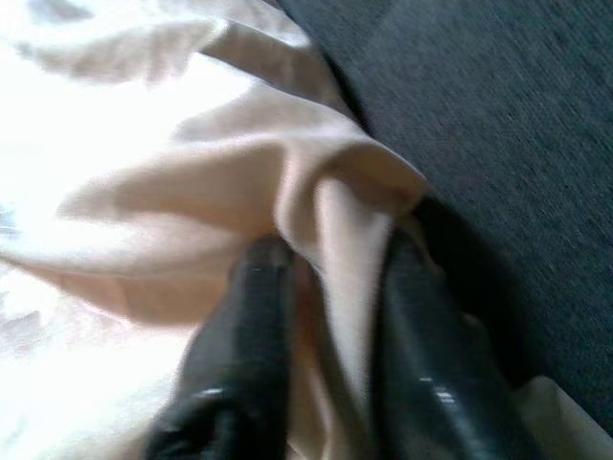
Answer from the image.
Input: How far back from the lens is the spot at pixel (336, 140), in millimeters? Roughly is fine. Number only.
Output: 83
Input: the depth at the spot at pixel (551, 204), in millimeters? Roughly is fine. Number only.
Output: 116
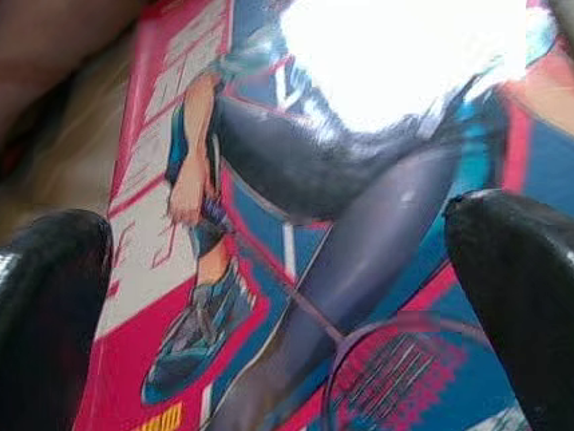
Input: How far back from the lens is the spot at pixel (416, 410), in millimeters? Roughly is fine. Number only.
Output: 101
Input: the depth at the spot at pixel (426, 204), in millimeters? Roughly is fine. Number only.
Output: 119
